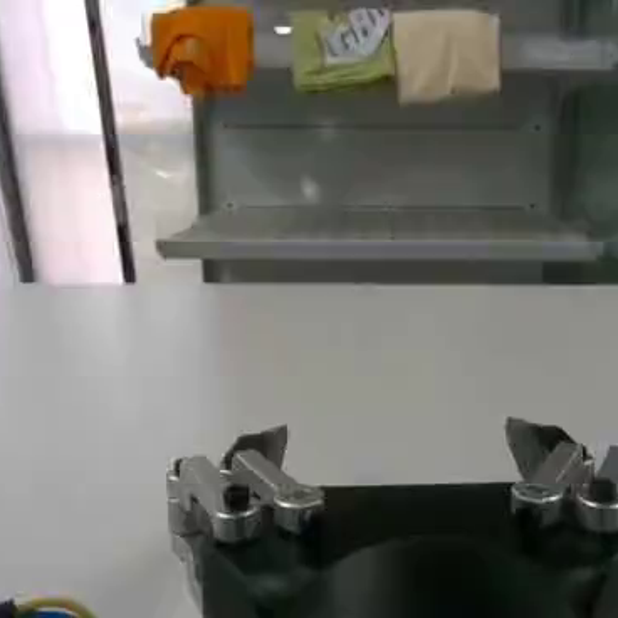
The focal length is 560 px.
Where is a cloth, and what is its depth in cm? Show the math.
Position in the image: (445, 39)
Edge pixels: (397, 57), (499, 57)
Span in pixels = 499 − 397 = 102 px
Real span ≈ 18.8 cm
Distance from the camera = focal length × real span / span in pixels = 560 × 18.8 / 102 = 103.2 cm
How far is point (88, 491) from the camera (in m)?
0.259
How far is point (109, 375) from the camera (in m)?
0.379
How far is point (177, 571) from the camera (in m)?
0.211
